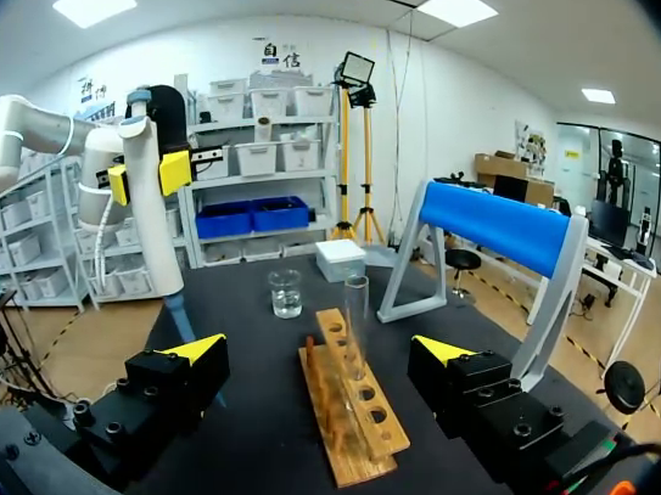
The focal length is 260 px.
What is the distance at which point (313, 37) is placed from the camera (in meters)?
1.914

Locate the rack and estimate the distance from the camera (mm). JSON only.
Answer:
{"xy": [352, 401], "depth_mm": 223}

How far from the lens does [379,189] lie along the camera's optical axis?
2647mm

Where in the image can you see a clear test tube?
[354,311]

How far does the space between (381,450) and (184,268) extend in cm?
220.0

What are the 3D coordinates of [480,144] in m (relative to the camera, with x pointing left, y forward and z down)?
(-2.063, 2.889, -1.414)

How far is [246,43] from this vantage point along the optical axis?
1760mm

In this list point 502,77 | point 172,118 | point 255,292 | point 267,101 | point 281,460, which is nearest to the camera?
point 172,118

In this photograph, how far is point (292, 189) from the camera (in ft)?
7.885

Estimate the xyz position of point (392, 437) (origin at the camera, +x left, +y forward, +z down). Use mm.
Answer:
(-57, 178, 169)

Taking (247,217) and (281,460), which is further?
(247,217)

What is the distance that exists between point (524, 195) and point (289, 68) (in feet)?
7.689

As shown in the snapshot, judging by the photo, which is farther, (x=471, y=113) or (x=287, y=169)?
(x=471, y=113)

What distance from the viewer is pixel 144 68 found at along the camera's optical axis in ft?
4.934

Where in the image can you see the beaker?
(285, 293)

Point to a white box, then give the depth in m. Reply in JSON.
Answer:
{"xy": [340, 257], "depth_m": 0.638}

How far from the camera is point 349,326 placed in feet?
0.757

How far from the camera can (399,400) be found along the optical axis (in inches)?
11.93

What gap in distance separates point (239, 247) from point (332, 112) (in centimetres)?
136.8

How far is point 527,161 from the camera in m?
3.258

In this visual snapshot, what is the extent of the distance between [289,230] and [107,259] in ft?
6.037
